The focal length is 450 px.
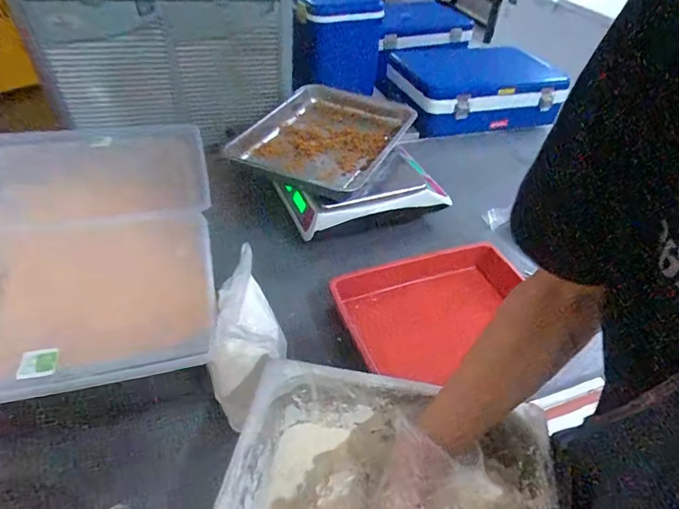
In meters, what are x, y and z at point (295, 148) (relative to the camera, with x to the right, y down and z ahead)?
(-0.092, -0.226, 0.963)

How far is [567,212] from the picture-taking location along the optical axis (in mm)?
363

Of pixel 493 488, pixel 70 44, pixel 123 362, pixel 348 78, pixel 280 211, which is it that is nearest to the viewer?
pixel 493 488

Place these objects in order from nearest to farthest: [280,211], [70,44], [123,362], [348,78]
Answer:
[123,362]
[280,211]
[70,44]
[348,78]

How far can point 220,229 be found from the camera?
777 millimetres

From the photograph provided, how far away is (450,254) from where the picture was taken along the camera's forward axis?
0.855 metres

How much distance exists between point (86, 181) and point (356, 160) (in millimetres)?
531

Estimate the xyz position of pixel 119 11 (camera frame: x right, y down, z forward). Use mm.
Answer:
(-407, -452, 856)

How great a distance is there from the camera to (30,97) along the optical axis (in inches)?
44.06

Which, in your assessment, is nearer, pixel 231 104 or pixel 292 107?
pixel 292 107

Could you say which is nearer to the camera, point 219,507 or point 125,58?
point 219,507

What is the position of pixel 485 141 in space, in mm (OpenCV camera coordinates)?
(440, -341, 1331)

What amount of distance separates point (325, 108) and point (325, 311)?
495mm

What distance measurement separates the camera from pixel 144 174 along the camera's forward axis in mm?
920

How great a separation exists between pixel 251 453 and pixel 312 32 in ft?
3.451

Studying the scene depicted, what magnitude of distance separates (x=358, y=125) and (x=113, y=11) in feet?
1.715

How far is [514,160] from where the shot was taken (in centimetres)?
133.8

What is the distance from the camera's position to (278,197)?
2.743ft

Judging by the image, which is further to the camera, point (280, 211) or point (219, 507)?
point (280, 211)

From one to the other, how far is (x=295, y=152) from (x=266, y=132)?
0.284 ft

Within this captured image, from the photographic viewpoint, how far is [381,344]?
2.807ft

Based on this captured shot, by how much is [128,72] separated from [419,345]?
33.93 inches

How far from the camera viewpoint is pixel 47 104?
3.753 ft
